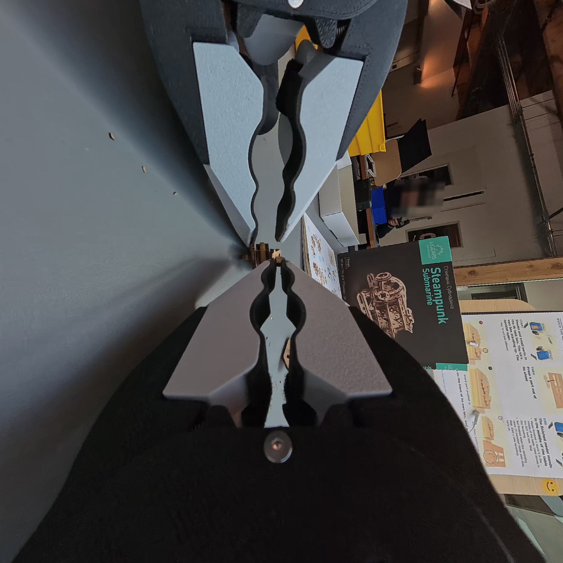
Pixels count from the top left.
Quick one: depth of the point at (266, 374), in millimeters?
85 millimeters or so.

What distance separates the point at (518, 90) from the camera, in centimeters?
I'd estimate 407.6 centimeters.

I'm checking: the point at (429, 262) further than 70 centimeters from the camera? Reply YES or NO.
NO

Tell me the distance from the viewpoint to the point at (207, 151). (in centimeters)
It's about 10.5 centimeters away.

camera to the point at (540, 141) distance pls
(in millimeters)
3662 millimeters.

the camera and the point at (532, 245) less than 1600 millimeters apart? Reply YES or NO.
NO

